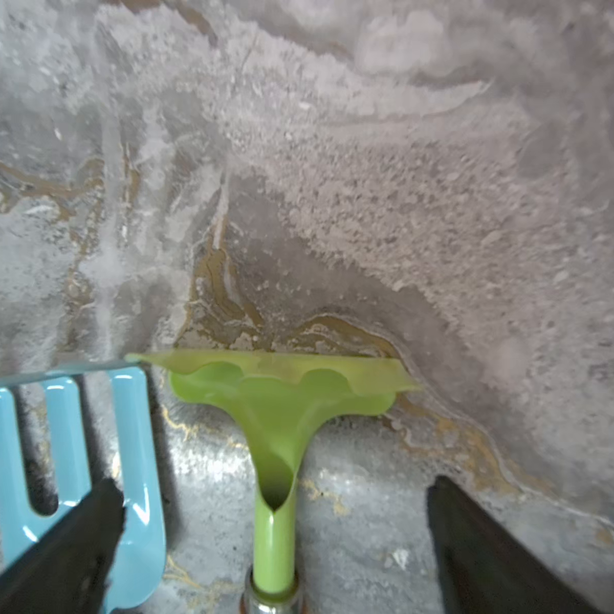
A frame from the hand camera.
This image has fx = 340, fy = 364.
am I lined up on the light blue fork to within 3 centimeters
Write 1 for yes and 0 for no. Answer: 0
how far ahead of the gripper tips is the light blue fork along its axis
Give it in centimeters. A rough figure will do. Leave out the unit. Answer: 1
